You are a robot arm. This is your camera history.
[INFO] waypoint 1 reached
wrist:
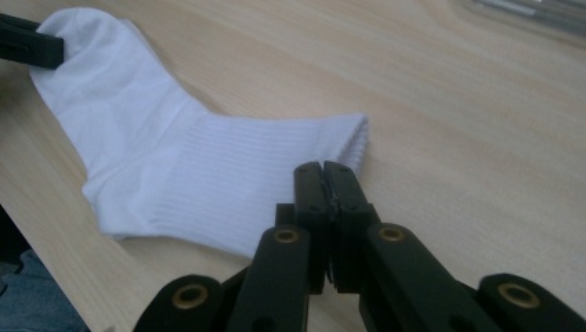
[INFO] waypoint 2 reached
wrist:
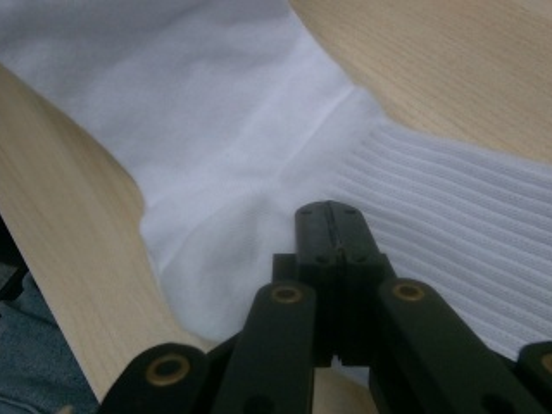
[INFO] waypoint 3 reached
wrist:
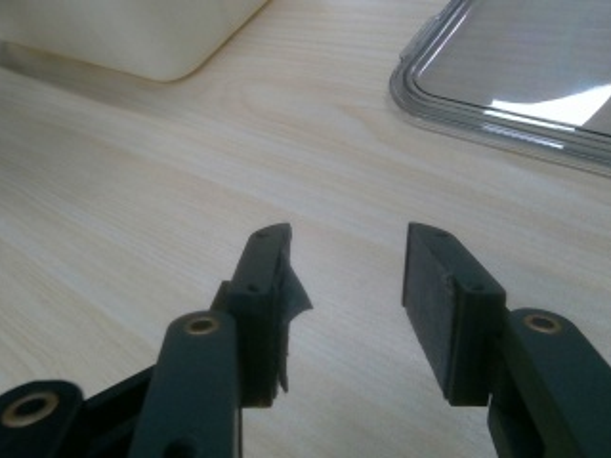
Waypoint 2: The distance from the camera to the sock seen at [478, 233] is 104 millimeters.
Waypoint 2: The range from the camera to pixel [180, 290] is 129 millimeters.
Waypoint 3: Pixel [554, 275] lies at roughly 145 millimeters from the camera.
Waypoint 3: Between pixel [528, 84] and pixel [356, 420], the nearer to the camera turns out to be pixel [356, 420].
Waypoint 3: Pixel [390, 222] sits 174 millimeters from the camera.
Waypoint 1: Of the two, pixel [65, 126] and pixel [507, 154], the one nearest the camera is pixel [507, 154].
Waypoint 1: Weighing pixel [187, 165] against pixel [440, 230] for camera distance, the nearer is pixel [440, 230].
